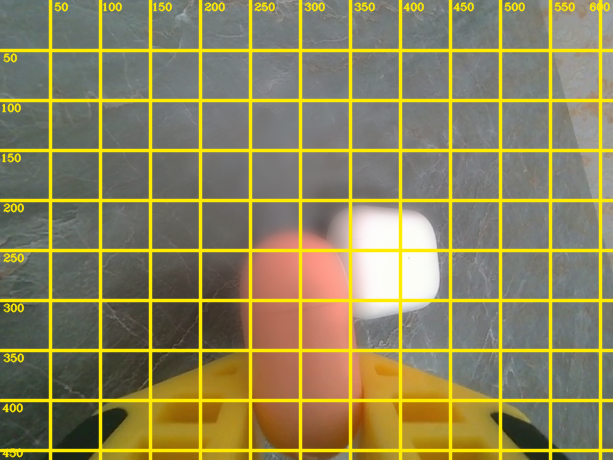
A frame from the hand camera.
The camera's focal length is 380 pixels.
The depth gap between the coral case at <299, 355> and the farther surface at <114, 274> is 37 millimetres.
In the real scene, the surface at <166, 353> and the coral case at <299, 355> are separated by 58 millimetres, point to point.
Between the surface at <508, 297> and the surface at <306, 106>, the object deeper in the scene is the surface at <508, 297>.
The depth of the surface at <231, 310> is 120 millimetres.
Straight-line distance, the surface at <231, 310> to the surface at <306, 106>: 91 millimetres.
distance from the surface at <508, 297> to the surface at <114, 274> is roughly 250 millimetres
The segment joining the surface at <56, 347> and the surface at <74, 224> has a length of 30 millimetres.
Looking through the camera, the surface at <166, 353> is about 105 millimetres away.
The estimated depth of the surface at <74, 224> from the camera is 96 millimetres.
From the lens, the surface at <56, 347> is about 89 millimetres away.
